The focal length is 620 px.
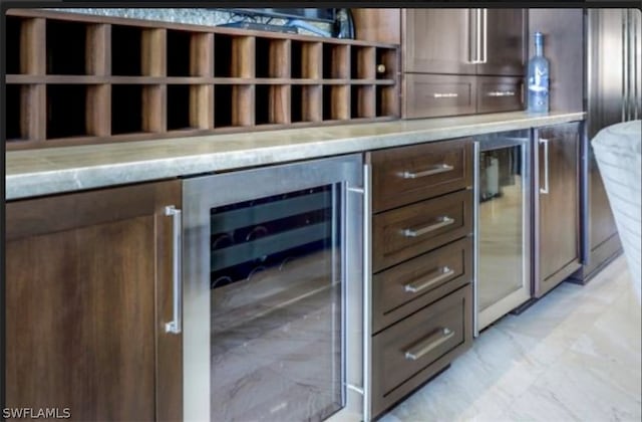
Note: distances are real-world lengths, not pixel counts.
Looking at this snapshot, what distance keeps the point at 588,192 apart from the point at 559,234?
1.01ft

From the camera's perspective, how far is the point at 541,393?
1751mm

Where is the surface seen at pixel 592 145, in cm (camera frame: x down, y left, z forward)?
(-7, -27, 62)

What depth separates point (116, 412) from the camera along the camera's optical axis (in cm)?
96

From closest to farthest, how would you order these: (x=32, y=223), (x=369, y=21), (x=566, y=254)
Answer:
(x=32, y=223) → (x=369, y=21) → (x=566, y=254)

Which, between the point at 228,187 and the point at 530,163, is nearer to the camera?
the point at 228,187

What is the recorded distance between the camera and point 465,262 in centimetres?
187

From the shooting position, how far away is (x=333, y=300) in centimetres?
146

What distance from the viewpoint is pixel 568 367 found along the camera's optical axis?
1.92m

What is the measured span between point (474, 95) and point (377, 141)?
4.01 feet

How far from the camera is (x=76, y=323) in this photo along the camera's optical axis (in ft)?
2.94

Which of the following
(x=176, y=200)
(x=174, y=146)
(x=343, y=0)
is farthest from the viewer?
(x=343, y=0)

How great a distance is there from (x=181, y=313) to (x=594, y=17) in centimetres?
234

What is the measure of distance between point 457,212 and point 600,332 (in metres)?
0.82

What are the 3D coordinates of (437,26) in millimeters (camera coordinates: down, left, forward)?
(-664, -421, 2221)

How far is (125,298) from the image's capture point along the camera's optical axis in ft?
3.13

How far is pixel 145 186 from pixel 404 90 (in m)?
1.31

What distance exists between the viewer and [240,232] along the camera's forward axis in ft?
3.89

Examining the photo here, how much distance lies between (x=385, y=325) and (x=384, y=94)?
87 cm

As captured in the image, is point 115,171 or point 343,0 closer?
point 115,171

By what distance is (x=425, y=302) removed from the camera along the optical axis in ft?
5.53

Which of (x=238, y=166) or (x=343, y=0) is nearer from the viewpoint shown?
(x=238, y=166)

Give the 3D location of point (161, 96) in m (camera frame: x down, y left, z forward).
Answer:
(-0.24, 0.33, 1.29)
